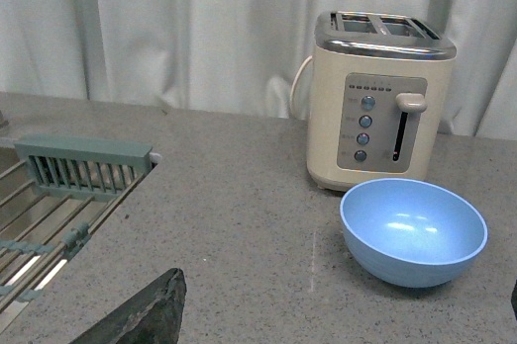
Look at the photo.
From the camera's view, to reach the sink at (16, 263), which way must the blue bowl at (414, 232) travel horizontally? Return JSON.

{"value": "left"}

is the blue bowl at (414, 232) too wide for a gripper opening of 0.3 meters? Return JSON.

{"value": false}

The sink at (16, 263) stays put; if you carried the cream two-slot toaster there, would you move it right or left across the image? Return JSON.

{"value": "left"}

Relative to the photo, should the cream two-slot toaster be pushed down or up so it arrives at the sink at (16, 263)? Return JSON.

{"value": "down"}

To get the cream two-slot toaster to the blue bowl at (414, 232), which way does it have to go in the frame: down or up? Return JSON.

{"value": "down"}

